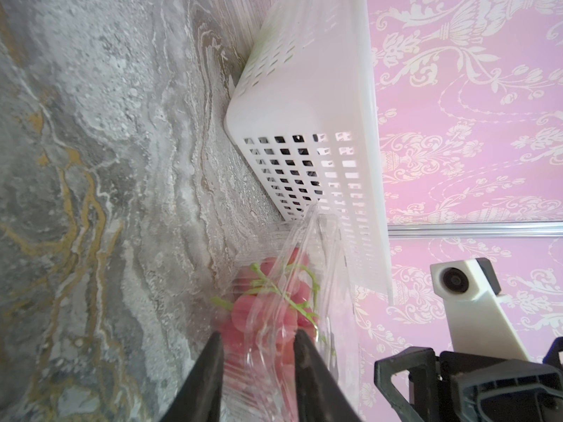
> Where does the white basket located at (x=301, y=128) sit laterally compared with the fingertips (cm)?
right: 2.5
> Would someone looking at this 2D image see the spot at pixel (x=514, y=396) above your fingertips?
no
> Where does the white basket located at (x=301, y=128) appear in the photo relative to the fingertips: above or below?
above
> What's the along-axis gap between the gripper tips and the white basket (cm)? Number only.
8.6
